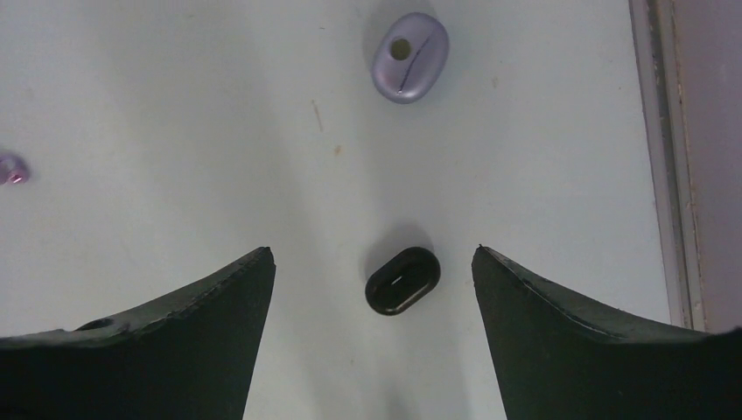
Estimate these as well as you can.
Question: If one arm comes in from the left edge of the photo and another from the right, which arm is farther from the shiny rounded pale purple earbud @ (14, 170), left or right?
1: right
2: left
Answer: 1

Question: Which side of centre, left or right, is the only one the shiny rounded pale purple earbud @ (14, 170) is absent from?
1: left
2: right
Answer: 2

